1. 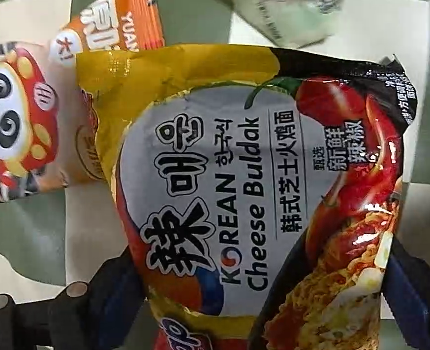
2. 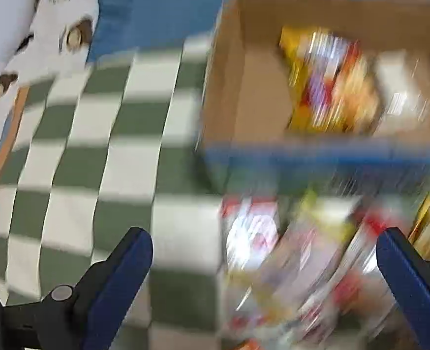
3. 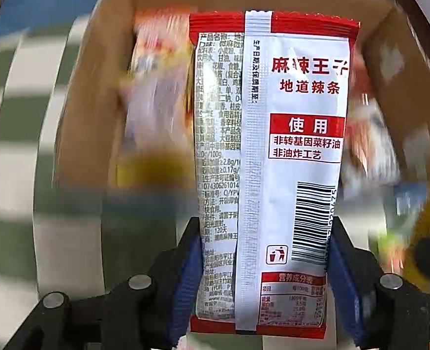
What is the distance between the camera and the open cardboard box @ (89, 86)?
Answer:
0.239 m
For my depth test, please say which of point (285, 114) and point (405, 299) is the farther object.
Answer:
point (285, 114)
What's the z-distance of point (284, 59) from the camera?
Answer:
0.083 m
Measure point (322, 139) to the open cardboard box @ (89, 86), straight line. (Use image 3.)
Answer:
0.218 m
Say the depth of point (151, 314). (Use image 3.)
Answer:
0.072 m
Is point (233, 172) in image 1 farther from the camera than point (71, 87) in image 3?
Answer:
nope
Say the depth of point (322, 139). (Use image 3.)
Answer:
0.087 m
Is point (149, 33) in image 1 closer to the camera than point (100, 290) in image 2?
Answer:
nope
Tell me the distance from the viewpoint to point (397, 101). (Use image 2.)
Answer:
0.299 m
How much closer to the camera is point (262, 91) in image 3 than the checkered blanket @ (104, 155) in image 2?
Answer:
0.278 m
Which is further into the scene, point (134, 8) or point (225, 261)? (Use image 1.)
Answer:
point (134, 8)
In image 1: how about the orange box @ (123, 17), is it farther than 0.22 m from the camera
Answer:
nope
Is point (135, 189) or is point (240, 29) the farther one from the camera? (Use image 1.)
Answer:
point (240, 29)
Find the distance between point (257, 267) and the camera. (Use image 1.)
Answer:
0.077 m
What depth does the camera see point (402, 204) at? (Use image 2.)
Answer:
0.271 m
